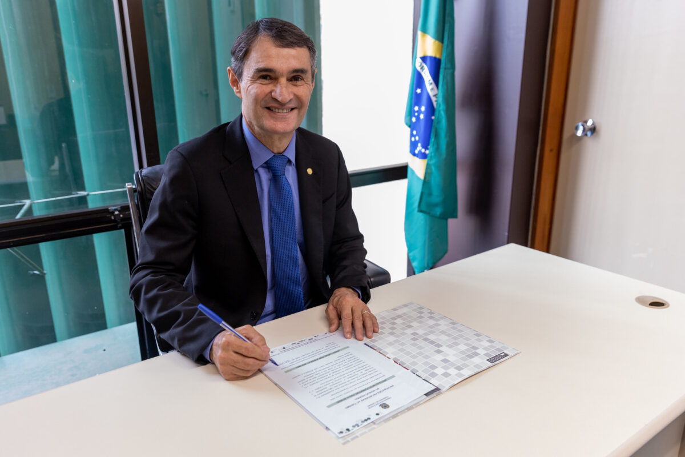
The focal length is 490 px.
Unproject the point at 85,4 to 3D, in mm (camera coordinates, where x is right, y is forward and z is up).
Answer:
(-982, 1892, 858)

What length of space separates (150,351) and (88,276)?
74 centimetres

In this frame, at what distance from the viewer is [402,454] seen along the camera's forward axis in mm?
766

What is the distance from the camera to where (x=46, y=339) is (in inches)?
85.3

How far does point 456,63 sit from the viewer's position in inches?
104

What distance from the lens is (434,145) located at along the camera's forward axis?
2.47m

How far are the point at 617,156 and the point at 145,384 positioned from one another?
228cm

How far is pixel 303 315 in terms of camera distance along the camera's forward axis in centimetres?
124

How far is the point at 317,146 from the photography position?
1577mm

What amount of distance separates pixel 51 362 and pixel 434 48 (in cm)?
230

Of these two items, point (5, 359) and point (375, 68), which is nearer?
point (5, 359)

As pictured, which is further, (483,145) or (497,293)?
(483,145)

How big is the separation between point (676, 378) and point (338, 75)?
2108mm

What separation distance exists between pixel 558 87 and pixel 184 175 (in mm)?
1959

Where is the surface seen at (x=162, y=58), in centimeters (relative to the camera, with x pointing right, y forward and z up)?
(-75, 206, 71)

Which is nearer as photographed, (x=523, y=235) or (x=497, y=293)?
(x=497, y=293)

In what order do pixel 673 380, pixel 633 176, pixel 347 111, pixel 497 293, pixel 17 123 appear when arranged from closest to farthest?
1. pixel 673 380
2. pixel 497 293
3. pixel 17 123
4. pixel 633 176
5. pixel 347 111

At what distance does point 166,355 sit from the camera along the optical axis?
1065 millimetres

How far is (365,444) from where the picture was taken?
0.79 metres

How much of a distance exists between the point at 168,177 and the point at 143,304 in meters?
0.35

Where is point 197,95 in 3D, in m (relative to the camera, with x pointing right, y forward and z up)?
(-0.64, 2.18, 0.59)

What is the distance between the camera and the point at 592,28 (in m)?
2.35

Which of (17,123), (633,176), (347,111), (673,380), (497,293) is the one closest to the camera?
(673,380)
